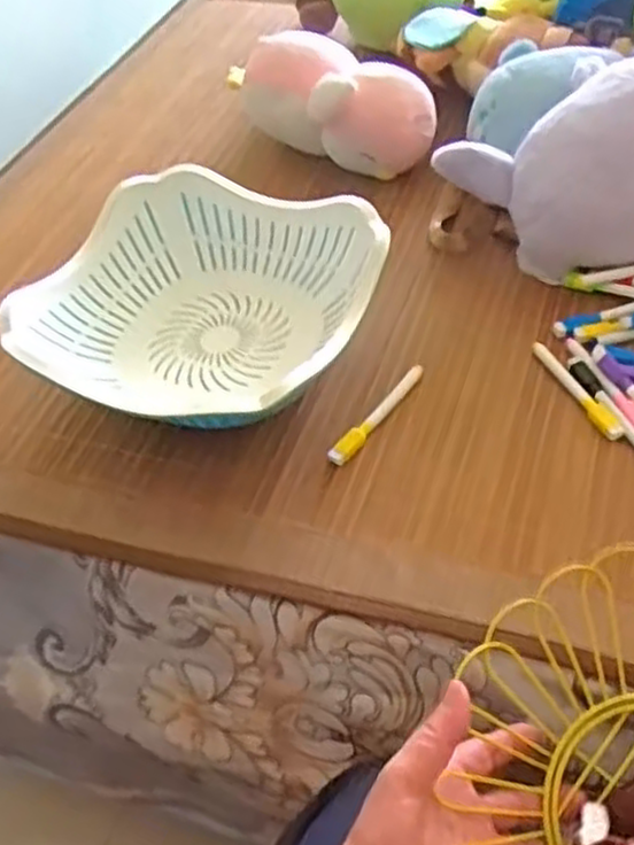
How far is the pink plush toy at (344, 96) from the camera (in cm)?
87.4
